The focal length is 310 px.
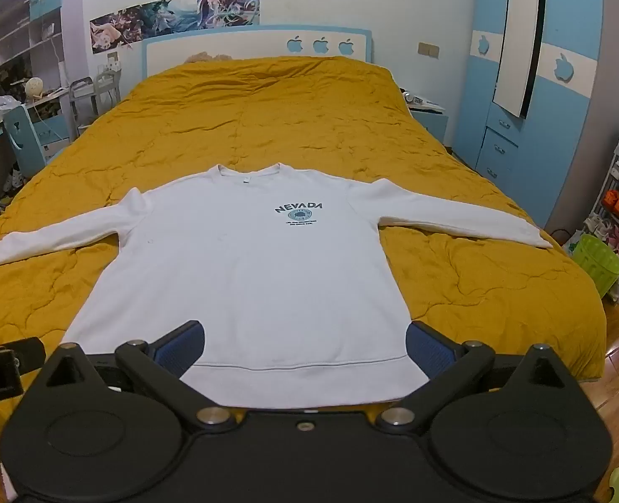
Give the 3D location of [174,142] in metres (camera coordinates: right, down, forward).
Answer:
(-0.464, -0.375, 0.956)

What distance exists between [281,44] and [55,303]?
1.877m

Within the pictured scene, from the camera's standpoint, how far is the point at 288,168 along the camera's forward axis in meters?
0.741

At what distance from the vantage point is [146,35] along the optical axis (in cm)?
145.7

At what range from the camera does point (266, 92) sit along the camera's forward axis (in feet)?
4.766

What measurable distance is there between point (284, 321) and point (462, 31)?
2.407 meters

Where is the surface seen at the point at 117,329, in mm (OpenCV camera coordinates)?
(-252, 102, 344)

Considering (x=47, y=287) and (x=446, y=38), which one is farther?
(x=446, y=38)

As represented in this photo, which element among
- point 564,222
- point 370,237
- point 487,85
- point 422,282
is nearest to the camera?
point 422,282

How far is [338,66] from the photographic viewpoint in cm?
157.5

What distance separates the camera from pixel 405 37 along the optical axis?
168.8 centimetres

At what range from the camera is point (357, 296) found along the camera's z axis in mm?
412

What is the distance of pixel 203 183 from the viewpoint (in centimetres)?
70.0

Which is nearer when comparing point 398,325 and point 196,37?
point 398,325

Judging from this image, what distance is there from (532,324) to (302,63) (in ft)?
5.544

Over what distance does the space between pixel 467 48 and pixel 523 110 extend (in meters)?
0.817

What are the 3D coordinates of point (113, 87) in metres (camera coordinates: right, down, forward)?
(-1.234, -1.044, 1.482)

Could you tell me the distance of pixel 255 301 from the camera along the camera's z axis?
0.411 meters

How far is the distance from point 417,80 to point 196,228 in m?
2.033

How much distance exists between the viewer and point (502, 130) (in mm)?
1594

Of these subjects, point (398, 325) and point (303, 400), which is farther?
point (398, 325)

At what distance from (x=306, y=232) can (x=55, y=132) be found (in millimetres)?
1950

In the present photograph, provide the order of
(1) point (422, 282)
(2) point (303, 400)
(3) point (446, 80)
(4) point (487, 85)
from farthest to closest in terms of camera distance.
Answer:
(3) point (446, 80), (4) point (487, 85), (1) point (422, 282), (2) point (303, 400)
